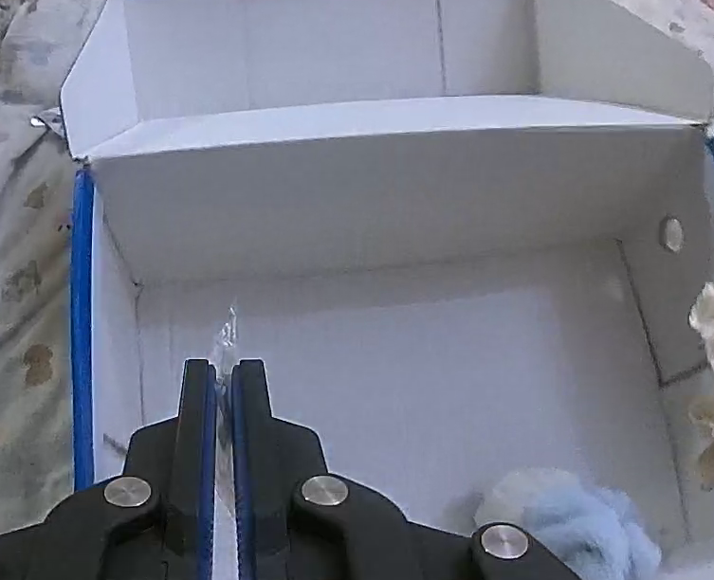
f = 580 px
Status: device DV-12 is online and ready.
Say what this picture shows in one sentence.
A black gripper holds a piece of clear, crinkly plastic over an open white box that has a fluffy light blue and white item in its lower right corner.
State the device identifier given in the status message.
DV-12
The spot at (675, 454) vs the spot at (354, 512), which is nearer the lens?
spot at (354, 512)
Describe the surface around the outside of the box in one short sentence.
The box sits on a pale, wrinkled cloth with brownish markings.
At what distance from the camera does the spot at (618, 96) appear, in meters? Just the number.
0.373
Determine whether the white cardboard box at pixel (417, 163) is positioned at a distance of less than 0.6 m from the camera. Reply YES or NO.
YES
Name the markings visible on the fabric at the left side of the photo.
Brown blotches
